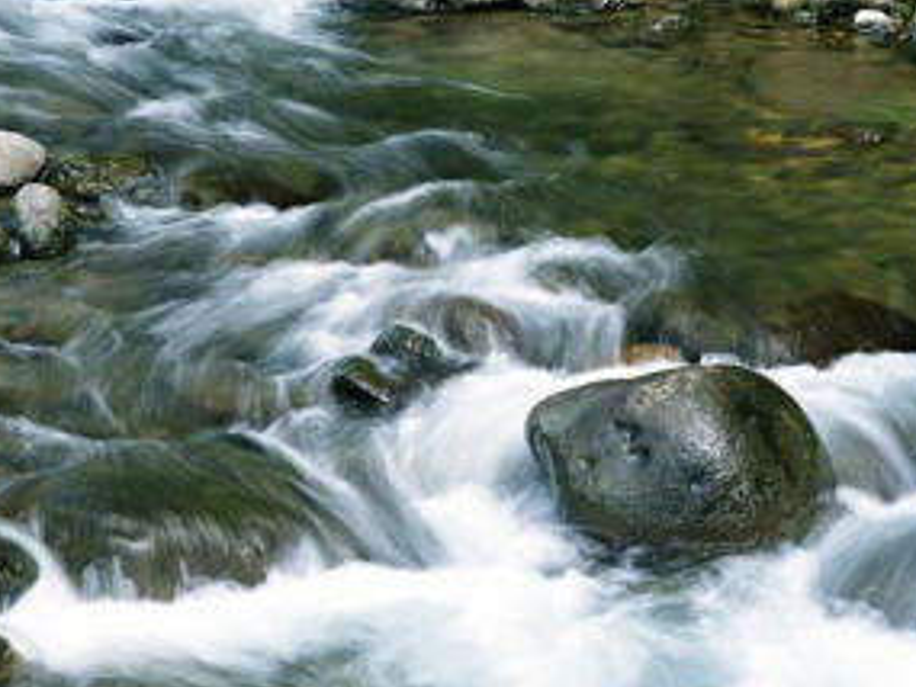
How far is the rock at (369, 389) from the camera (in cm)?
553.5
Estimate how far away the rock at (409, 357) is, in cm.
573.0
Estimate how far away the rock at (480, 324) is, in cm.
588.7
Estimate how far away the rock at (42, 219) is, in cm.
627.7
